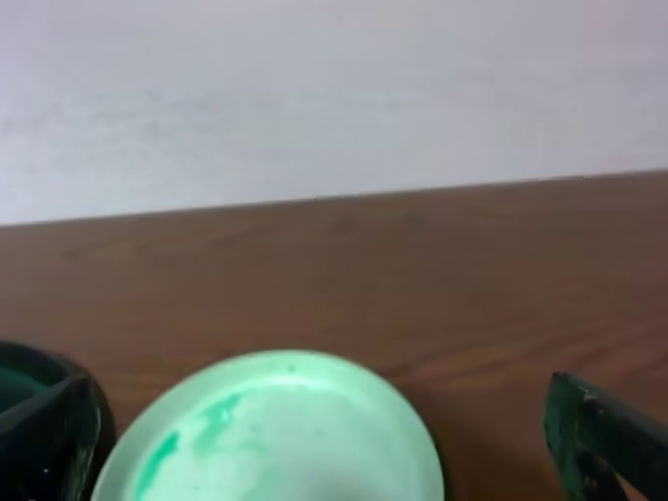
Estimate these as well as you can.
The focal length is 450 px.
Input: How far left or right should I steer the arm to line up with the plate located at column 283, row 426? Answer in cm.
Output: Left by 2.0 cm.
Input: What vertical jog, in the tool frame, puts the fingertips in line with the plate? Answer in cm.
Output: Down by 15.7 cm.
